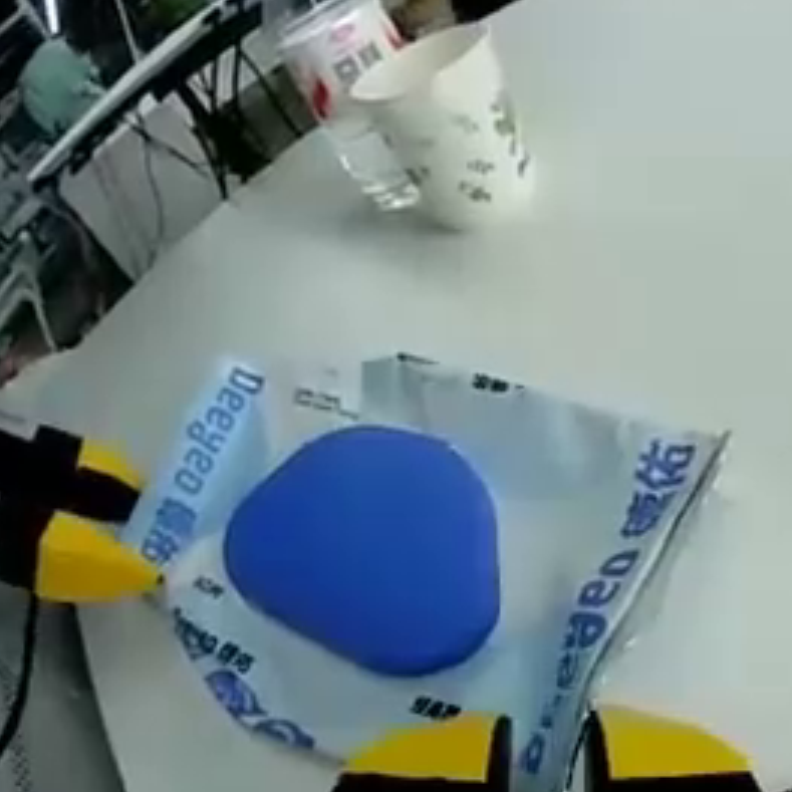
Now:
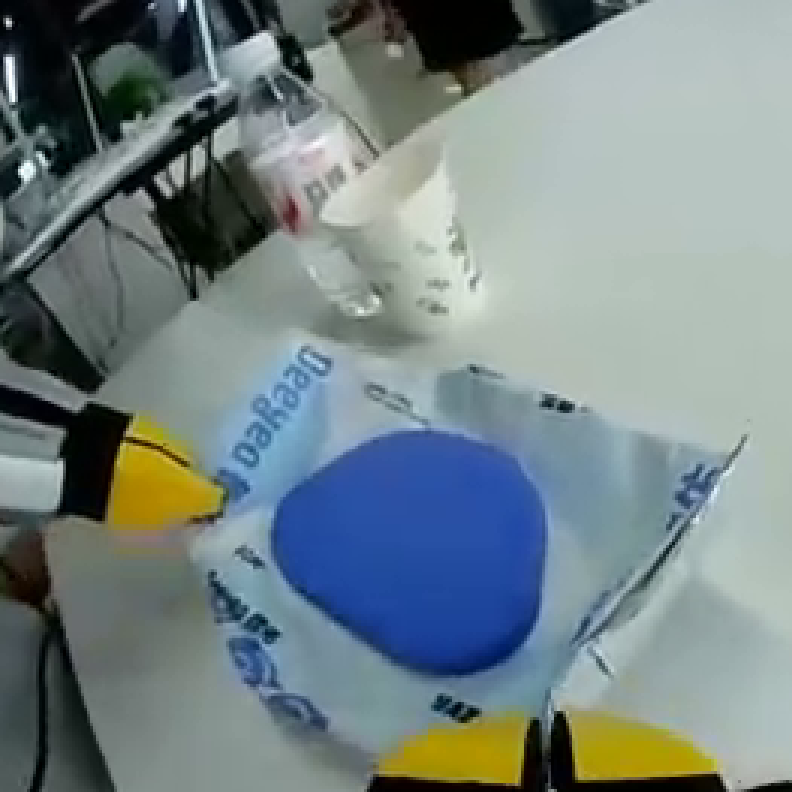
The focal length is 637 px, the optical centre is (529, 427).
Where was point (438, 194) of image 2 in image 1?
[482, 66]
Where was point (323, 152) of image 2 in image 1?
[355, 27]
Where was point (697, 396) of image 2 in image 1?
[778, 295]
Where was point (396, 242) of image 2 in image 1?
[430, 114]
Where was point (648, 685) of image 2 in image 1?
[715, 640]
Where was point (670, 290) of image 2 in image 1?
[744, 181]
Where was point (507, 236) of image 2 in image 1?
[560, 125]
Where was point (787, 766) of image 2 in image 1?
out of view
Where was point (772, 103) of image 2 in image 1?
out of view
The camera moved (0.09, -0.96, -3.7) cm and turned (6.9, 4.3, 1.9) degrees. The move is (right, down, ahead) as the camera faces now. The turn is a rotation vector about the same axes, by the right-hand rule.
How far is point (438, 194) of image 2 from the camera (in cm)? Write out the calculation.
Same point in image 1: (482, 66)
Lens distortion: too large to triangulate
Depth: about 27.9 cm
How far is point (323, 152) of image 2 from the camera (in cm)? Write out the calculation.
Same point in image 1: (355, 27)
Lens distortion: too large to triangulate
Depth: about 30.0 cm
